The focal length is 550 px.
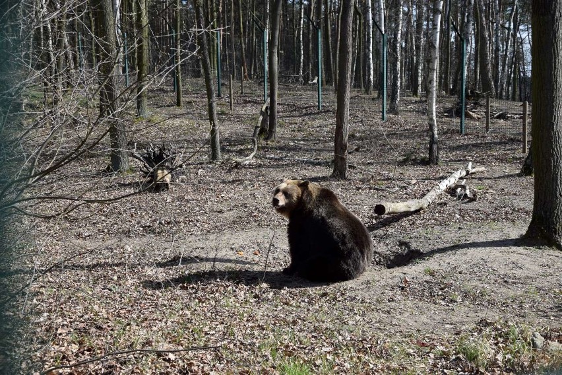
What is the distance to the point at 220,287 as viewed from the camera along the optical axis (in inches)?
294

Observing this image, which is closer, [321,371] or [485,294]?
[321,371]

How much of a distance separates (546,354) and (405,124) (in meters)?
17.7

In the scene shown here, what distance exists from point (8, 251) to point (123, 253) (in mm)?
5896

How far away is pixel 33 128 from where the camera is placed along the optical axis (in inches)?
169

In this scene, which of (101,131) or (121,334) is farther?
(101,131)

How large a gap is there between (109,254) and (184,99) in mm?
18469

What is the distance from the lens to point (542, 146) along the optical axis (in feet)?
26.9

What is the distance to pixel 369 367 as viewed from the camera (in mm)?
5238

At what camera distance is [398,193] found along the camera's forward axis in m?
12.6

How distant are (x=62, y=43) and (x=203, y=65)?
369 inches

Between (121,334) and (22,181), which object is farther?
(121,334)

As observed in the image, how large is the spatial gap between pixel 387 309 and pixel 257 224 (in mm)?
4576

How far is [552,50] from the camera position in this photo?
26.4 feet

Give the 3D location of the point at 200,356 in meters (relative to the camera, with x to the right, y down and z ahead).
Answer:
(-0.79, 1.65, 5.39)

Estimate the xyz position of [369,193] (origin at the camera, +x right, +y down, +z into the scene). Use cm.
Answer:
(204, 14, 1276)

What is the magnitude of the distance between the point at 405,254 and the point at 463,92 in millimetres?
12891

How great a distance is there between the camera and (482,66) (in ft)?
94.4

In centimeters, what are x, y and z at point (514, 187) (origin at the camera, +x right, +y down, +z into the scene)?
(544, -1, 1287)

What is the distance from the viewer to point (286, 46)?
54.5m

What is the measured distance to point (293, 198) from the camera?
8.02 m

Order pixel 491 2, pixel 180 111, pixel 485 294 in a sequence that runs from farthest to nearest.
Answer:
pixel 491 2, pixel 180 111, pixel 485 294

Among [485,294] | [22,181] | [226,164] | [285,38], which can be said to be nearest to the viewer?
[22,181]
